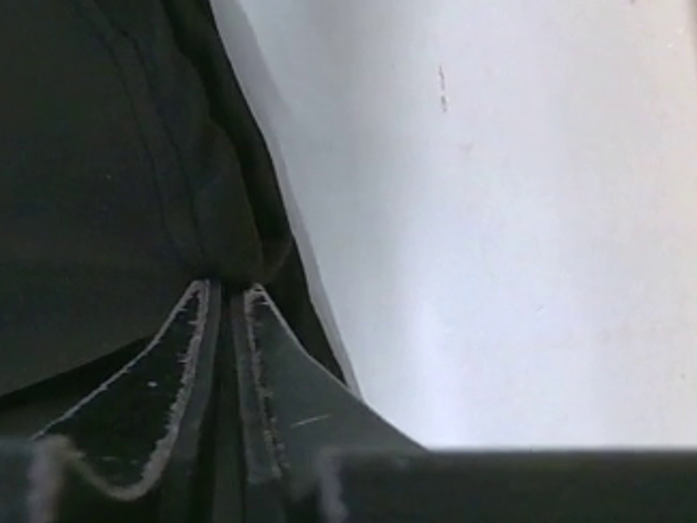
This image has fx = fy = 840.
**Question:** I want to know how far the surface at 532,114 is from the surface at 142,223. Roughly is fine. Reply in plain English.
**Answer:** Straight-line distance, the surface at 532,114 to the surface at 142,223: 8 cm.

**Question:** Give me the depth of the surface at 640,275. Roughly is fine. Reply in plain English.
**Answer:** The surface at 640,275 is at a depth of 18 cm.

**Question:** Find the real distance, not the image one, between the surface at 569,185 and the surface at 640,275. Roughly is fine. Reply in plain English.
**Answer:** Taking depth into account, the surface at 569,185 and the surface at 640,275 are 2 cm apart.

**Question:** When you look at this picture and think about how far things are from the camera, which would you say is nearer, the surface at 294,440 or the surface at 142,223? Reply in plain English.
**Answer:** For the surface at 294,440 versus the surface at 142,223, closer to the camera is the surface at 294,440.

**Question:** Camera distance of the surface at 447,395? Roughly is fine. Reply in plain English.
**Answer:** The surface at 447,395 has a depth from the camera of 19 cm.

**Question:** If I'm looking through this camera, how far away is the surface at 532,114? Roughly is fine. Reply in plain English.
**Answer:** The camera sees the surface at 532,114 at a depth of 17 cm.

**Question:** How far are the surface at 447,395 and the surface at 294,440 from each other? Roughly is fine. Reply in plain English.
**Answer:** A string stretched from the surface at 447,395 to the surface at 294,440 would measure 11 cm.

